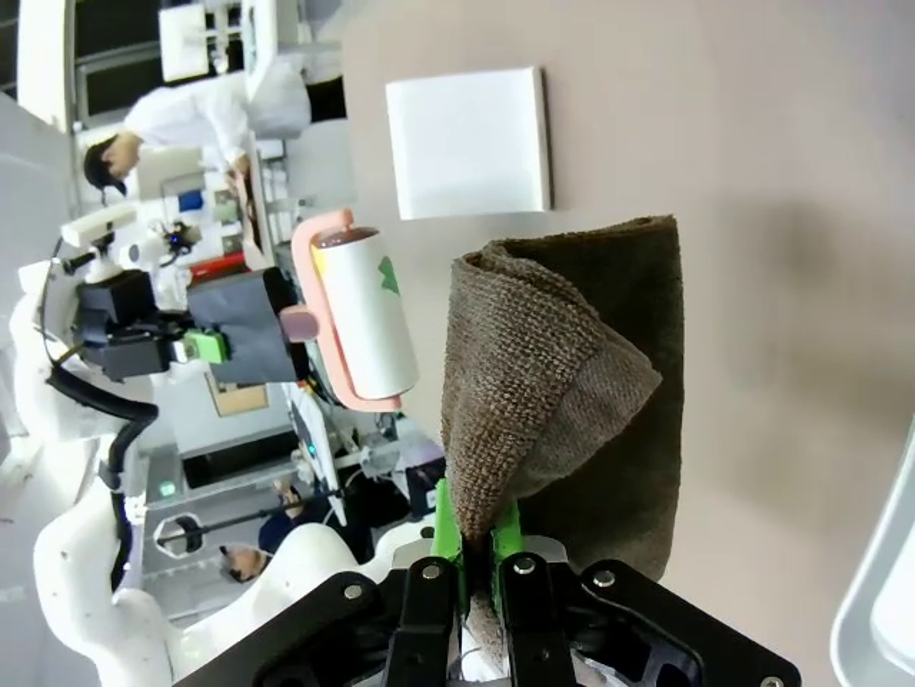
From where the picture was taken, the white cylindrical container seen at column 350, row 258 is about 31.2 cm away.
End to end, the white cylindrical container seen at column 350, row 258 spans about 11.4 cm.
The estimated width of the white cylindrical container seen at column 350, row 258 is 4.5 cm.
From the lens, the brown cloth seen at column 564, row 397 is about 11.1 cm away.
